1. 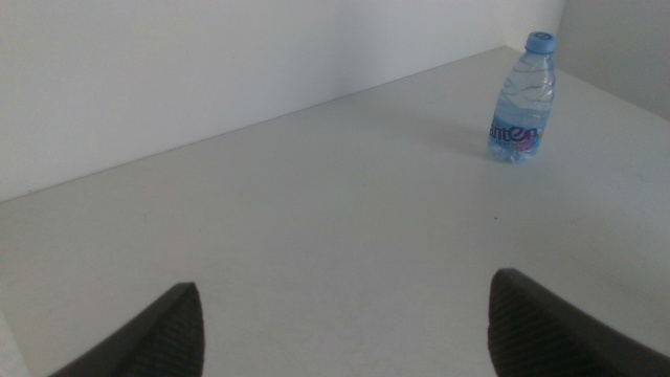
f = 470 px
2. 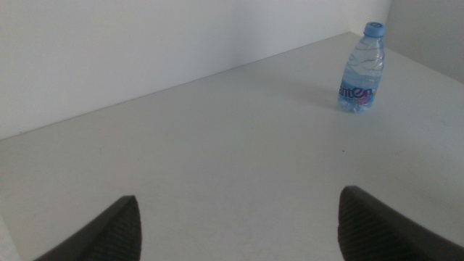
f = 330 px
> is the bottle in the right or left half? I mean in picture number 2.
Right
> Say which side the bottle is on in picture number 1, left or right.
Right
